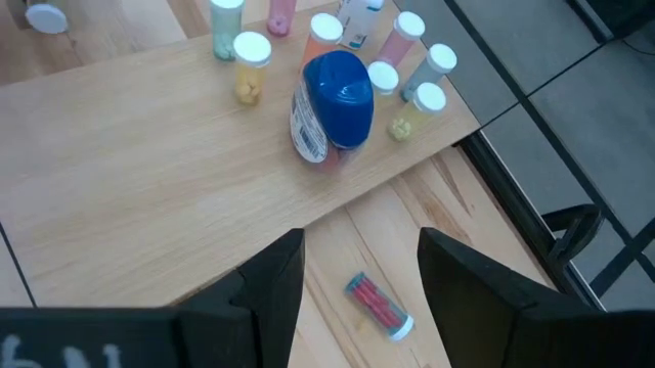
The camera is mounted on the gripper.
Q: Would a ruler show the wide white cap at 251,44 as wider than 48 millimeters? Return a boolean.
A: false
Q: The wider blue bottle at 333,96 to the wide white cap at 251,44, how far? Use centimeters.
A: 7.9 centimeters
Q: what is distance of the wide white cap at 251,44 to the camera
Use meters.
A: I'd say 0.238 meters.
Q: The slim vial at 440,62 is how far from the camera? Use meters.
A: I'd say 0.288 meters.
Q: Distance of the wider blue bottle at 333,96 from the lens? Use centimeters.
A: Maybe 20.9 centimeters.
